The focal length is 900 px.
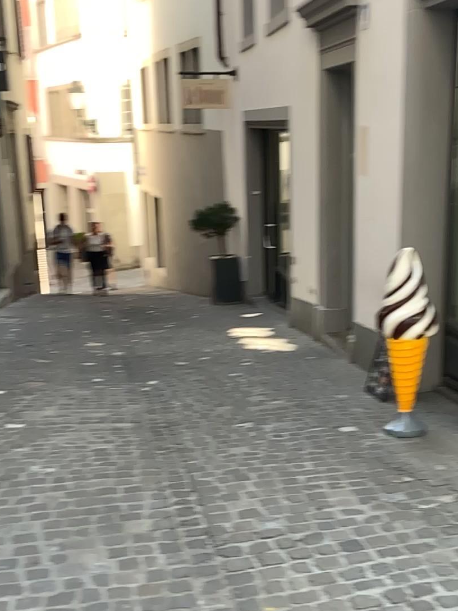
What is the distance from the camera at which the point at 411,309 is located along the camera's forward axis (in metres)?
4.64

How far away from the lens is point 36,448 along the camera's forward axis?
4.55m

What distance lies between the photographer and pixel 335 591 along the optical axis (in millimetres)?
2784

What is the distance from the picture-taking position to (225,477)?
3971 millimetres

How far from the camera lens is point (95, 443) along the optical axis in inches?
181

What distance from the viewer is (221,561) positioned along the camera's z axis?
307cm

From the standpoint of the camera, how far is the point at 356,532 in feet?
10.6

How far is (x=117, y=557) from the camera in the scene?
3.14m
